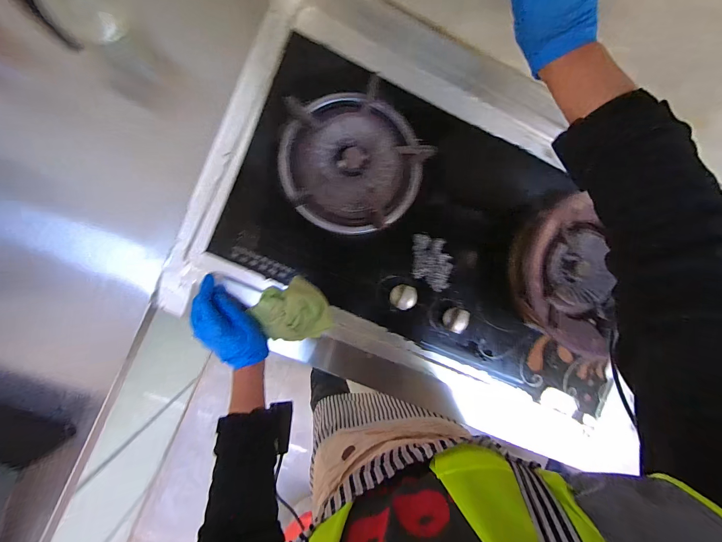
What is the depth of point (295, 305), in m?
0.45
